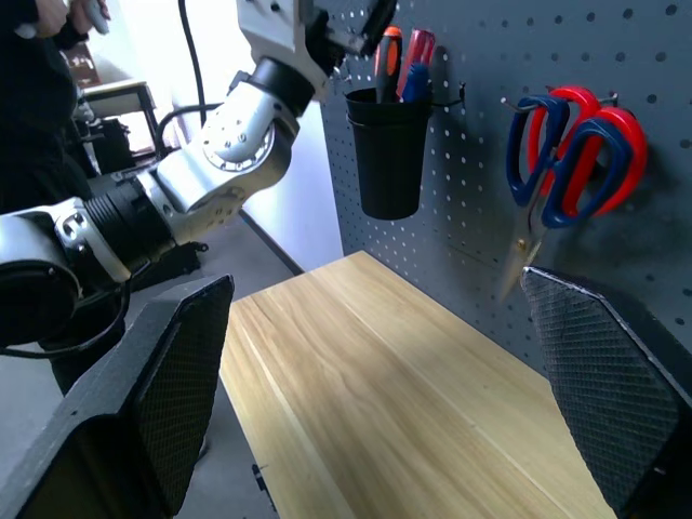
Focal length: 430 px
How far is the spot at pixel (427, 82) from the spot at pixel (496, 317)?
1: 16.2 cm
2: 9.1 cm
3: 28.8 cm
3
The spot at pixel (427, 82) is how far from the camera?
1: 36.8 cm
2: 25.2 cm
1
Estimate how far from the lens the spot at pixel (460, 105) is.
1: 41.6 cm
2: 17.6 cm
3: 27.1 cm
1
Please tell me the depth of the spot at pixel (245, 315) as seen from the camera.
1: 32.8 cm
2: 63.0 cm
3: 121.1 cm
2
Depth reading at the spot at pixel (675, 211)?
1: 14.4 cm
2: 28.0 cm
2
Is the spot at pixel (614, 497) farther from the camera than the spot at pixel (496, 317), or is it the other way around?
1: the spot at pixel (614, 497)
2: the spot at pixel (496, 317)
2
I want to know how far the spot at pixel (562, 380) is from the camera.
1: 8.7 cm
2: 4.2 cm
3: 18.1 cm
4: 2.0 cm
1
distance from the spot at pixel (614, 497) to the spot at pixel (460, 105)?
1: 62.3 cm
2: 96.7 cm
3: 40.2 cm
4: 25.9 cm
3
